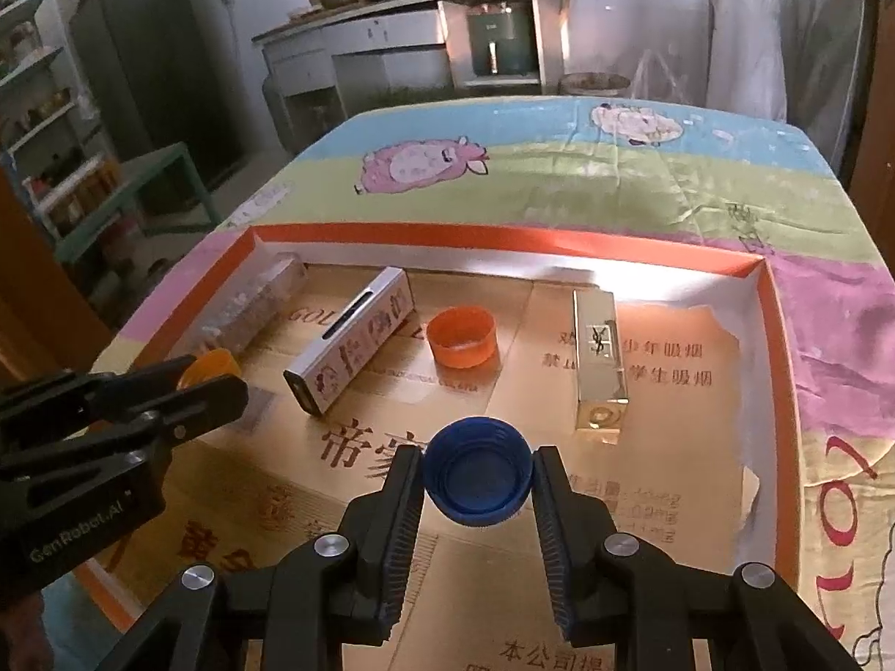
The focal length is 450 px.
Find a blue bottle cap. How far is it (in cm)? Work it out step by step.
Pixel: (479, 479)
Edge pixels: (478, 416), (478, 526)
Span in pixels = 526 - 416 = 110 px
Actual span ≈ 3.0 cm
Distance from the camera = focal length · actual span / span in pixels = 450 · 3.0 / 110 = 12.3 cm
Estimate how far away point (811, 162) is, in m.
0.300
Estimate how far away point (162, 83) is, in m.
1.716
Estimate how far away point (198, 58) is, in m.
1.852
